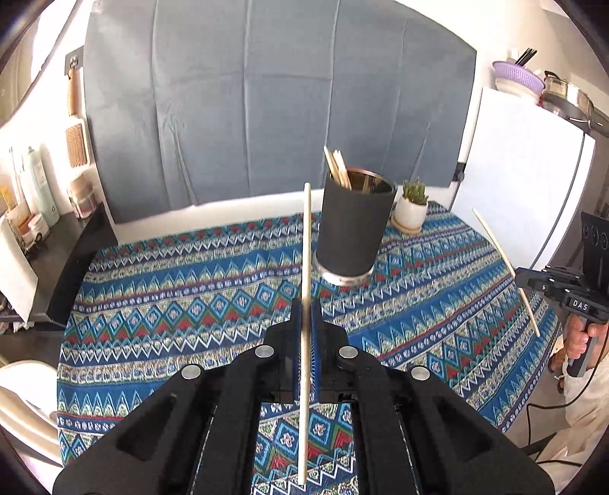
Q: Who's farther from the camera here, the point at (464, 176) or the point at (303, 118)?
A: point at (464, 176)
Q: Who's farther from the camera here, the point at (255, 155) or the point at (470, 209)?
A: point at (470, 209)
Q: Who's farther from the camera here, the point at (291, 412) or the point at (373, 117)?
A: point at (373, 117)
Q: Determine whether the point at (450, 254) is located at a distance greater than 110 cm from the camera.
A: no
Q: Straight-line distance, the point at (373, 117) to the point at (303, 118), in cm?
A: 19.9
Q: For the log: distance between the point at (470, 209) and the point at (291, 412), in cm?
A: 99.5
